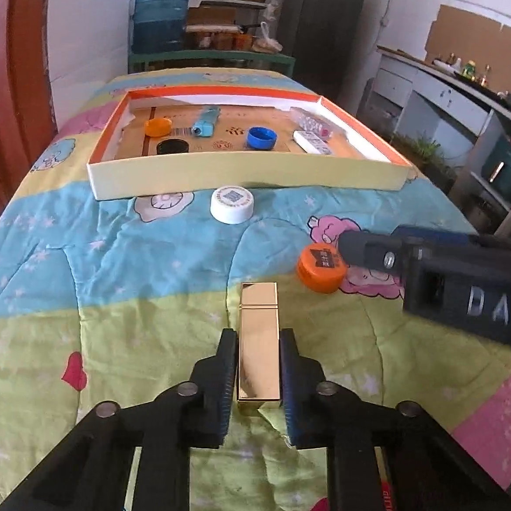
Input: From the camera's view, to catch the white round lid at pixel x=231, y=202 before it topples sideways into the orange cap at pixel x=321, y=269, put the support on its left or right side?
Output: right
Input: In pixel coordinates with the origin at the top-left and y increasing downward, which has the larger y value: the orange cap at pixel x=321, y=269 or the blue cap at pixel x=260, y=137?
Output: the orange cap
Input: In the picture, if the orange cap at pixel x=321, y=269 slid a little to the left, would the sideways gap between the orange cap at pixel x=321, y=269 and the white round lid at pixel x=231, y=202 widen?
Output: no
